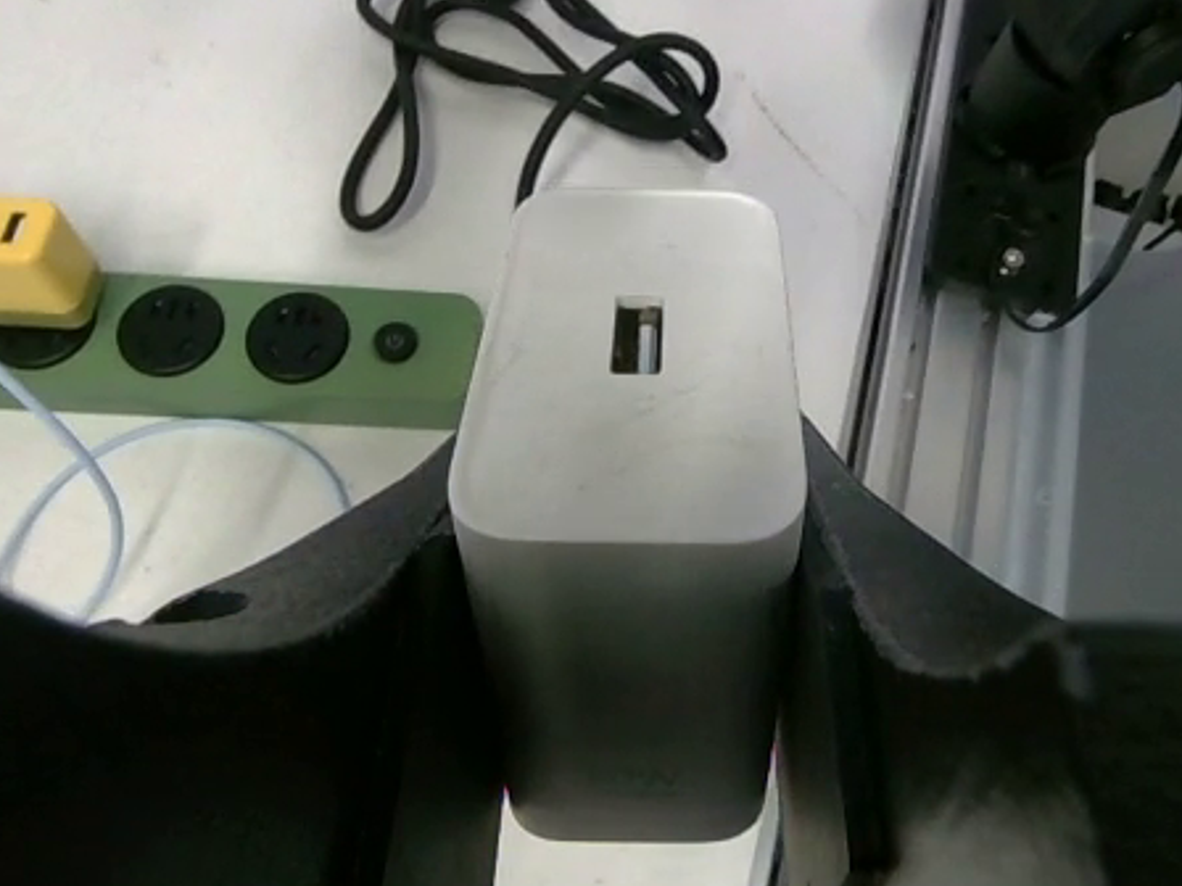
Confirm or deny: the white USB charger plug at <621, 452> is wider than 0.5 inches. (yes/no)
yes
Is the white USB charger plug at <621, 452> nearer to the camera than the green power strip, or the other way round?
Pretty sure it's the white USB charger plug.
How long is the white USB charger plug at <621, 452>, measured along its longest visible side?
close to 2.8 inches
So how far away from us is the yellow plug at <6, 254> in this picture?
Approximately 12.8 inches.
